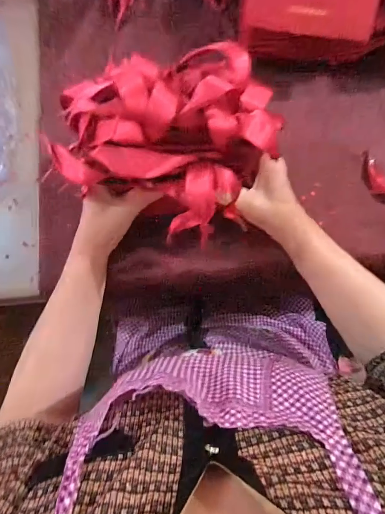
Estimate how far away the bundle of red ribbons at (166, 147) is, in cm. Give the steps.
Opposite edges: (46, 141), (277, 141)
Physical span ≈ 19.8 cm
Span in the image = 277 - 46 = 231 px
Focal length ≈ 330 px
Distance = focal length · physical span / span in the image = 330 · 19.8 / 231 = 28.3 cm
